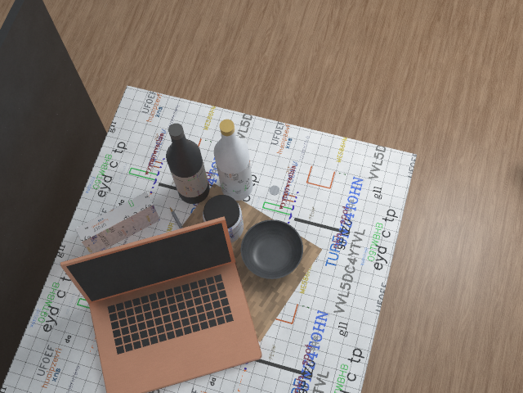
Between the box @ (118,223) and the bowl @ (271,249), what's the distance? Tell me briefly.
roughly 0.35 meters
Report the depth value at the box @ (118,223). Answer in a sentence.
It's about 1.66 meters away.
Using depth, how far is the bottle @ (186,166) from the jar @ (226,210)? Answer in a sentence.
My estimate is 0.14 meters.
